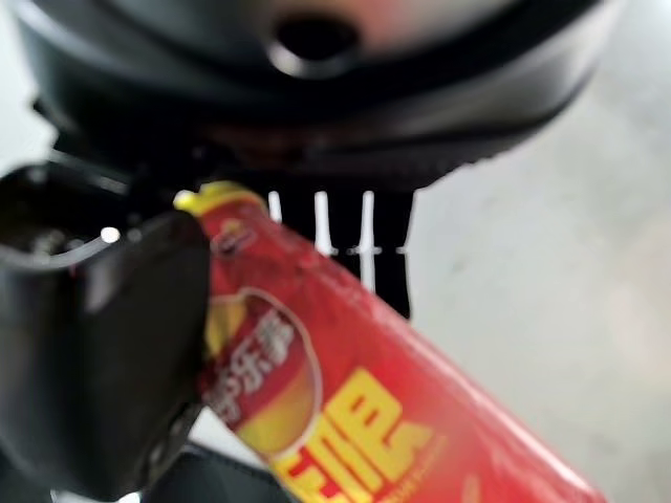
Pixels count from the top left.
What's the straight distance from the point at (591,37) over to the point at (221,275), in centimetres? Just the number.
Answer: 8.4
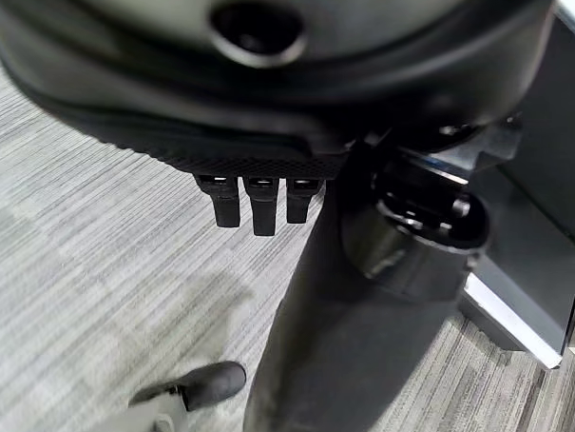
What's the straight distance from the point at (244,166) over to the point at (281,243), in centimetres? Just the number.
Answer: 59.1
